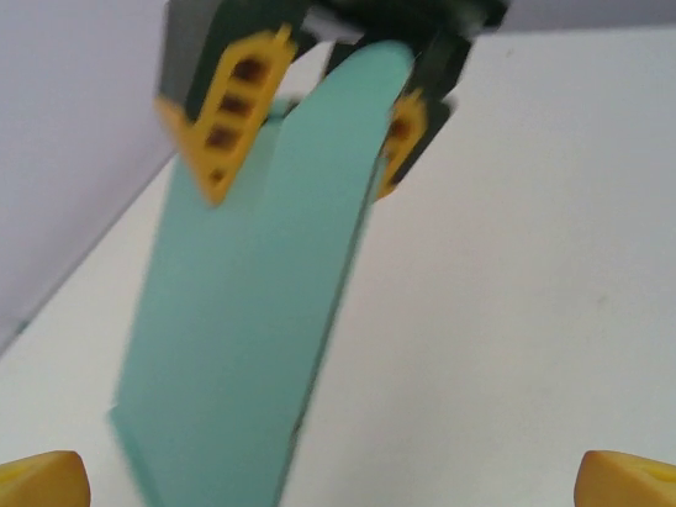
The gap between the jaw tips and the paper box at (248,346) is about 6 cm.
